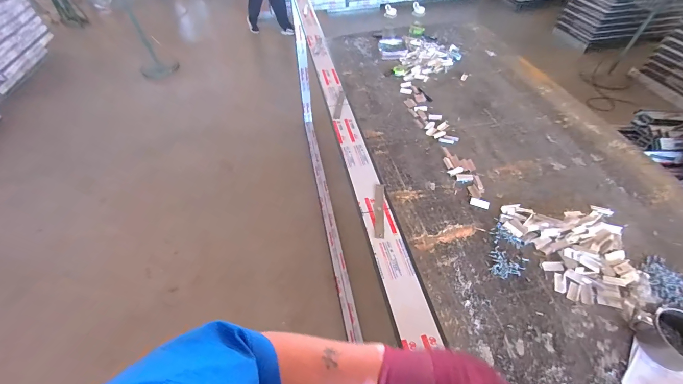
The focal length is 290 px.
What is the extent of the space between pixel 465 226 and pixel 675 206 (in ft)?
2.81

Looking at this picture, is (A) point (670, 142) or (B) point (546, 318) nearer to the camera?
(B) point (546, 318)

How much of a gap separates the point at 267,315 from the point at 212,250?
55.1 centimetres

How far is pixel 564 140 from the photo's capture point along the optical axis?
135.3 centimetres

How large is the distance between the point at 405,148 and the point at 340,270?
0.83 m

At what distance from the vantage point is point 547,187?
3.958 feet

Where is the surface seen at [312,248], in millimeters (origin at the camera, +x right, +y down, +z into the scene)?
(-181, 357, 1815)

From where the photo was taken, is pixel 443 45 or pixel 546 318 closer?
pixel 546 318

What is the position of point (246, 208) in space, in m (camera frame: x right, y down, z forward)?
(-0.680, 0.119, 2.069)

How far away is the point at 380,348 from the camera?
412 millimetres

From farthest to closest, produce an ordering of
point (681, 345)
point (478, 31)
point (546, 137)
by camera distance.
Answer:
1. point (478, 31)
2. point (546, 137)
3. point (681, 345)

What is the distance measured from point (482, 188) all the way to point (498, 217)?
141 mm

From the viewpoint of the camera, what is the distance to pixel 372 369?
38.4 cm

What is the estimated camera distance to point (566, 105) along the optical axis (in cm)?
149.6

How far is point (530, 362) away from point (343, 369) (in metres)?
0.71

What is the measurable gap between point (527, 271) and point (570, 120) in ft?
3.05

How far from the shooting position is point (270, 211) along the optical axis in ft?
6.80

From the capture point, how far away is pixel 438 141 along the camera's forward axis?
1.38 m

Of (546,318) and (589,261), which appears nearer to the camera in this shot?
(546,318)

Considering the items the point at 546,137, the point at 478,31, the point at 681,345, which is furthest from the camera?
the point at 478,31

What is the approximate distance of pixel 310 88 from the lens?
2411 millimetres

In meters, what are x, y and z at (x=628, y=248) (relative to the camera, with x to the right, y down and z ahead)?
(0.986, 0.194, 0.994)

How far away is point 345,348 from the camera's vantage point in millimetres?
412
